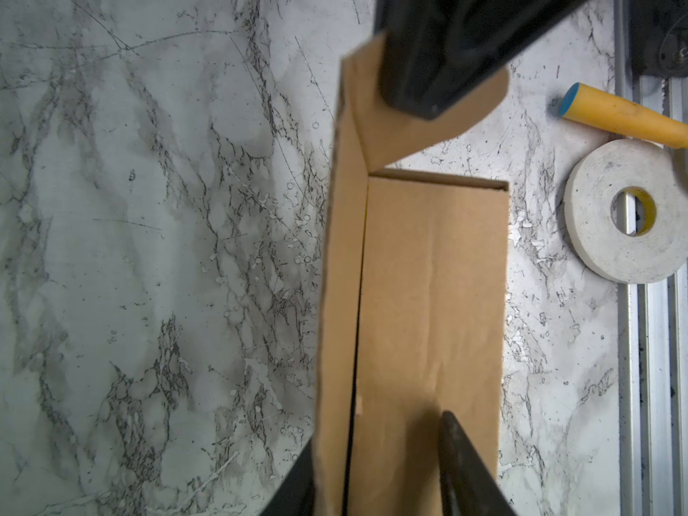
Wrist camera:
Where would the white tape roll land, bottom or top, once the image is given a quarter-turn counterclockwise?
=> top
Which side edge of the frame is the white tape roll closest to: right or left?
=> right
